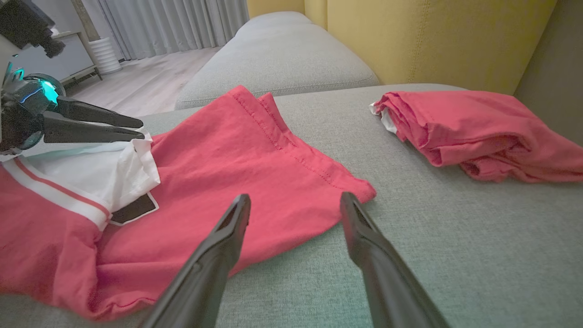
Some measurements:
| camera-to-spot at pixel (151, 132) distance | 0.306 m. |
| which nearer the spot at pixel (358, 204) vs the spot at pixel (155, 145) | The spot at pixel (358, 204). |
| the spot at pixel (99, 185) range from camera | 0.176 m. |
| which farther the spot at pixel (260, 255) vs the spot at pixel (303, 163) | The spot at pixel (303, 163). |
